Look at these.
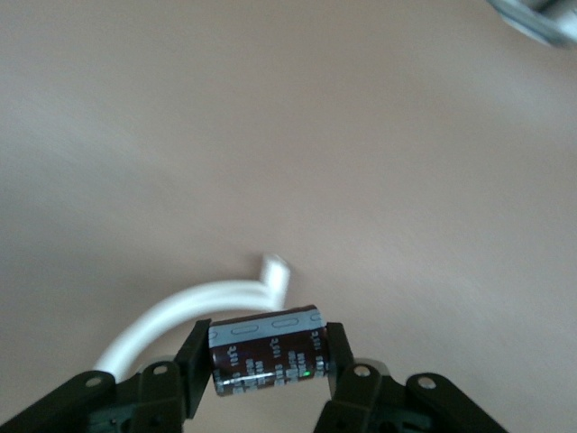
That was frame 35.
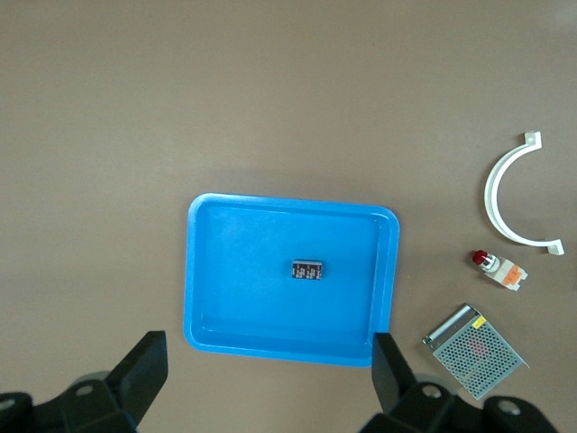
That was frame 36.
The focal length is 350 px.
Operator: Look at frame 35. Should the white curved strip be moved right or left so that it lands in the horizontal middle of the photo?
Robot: right
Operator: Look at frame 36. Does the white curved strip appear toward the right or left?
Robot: right
